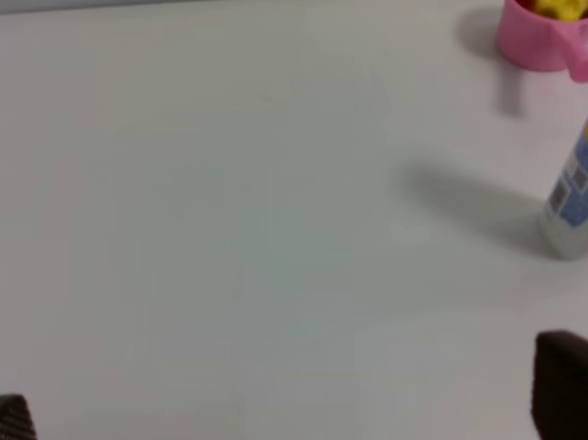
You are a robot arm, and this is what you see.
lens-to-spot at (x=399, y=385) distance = 378 mm.
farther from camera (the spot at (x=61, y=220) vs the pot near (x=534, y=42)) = The pot near (x=534, y=42).
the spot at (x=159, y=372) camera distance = 379 mm.
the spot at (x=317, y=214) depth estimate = 460 mm.
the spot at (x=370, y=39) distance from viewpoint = 599 mm.
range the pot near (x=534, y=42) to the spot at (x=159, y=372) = 419 mm.
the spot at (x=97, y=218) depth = 455 mm.
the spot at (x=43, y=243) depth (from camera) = 439 mm.
